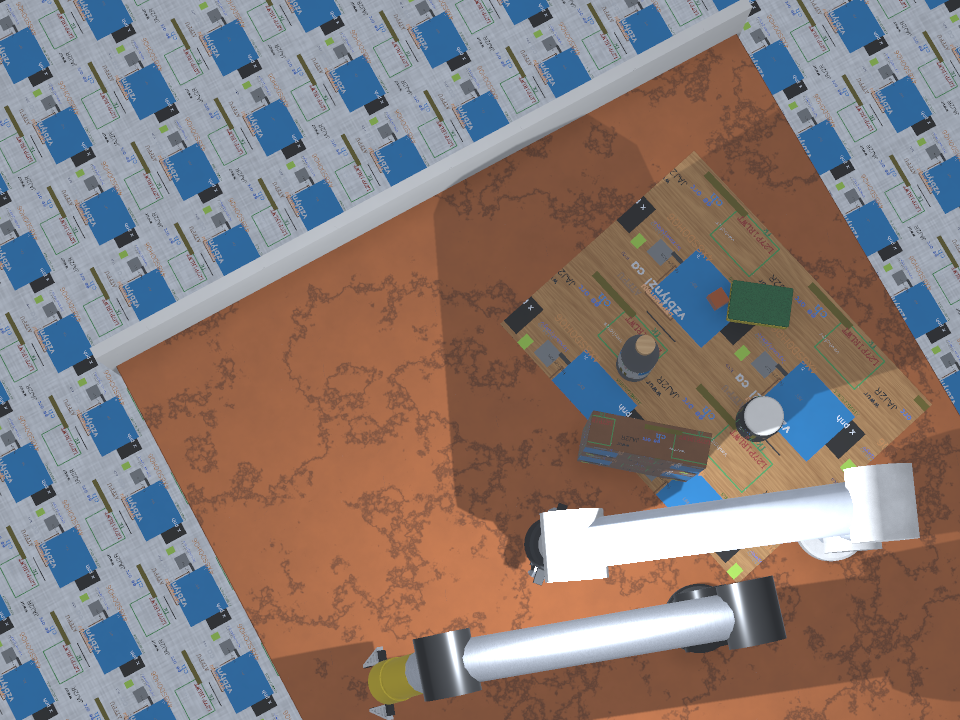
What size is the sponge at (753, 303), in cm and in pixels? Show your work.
Physical span ≈ 10.1 cm
Edge pixels: (730, 300), (790, 309)
Span in the image = √((790 - 730)² + (309 - 300)²) = 61 px
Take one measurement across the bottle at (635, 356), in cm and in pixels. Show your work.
Physical span ≈ 5.7 cm
Edge pixels: (621, 349), (653, 365)
Span in the image = √((653 - 621)² + (365 - 349)²) = 36 px
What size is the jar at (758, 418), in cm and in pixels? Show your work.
Physical span ≈ 7.9 cm
Edge pixels: (739, 432), (779, 405)
Span in the image = √((779 - 739)² + (432 - 405)²) = 48 px
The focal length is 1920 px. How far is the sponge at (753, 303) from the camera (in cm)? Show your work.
Depth = focal length · physical span / span in the image = 1920 · 10.1 / 61 = 317.9 cm
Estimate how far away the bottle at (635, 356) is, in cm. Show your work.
Depth = focal length · physical span / span in the image = 1920 · 5.7 / 36 = 304.0 cm
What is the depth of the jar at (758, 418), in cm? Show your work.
Depth = focal length · physical span / span in the image = 1920 · 7.9 / 48 = 316.0 cm
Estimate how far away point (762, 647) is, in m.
3.152
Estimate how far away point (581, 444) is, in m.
3.122
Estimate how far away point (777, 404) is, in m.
3.100
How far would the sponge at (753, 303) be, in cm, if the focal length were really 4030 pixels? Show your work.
Depth = focal length · physical span / span in the image = 4030 · 10.1 / 61 = 667.3 cm
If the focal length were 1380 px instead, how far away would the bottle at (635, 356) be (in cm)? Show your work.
Depth = focal length · physical span / span in the image = 1380 · 5.7 / 36 = 218.5 cm
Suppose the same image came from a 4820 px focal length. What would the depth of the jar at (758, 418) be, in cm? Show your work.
Depth = focal length · physical span / span in the image = 4820 · 7.9 / 48 = 793.3 cm
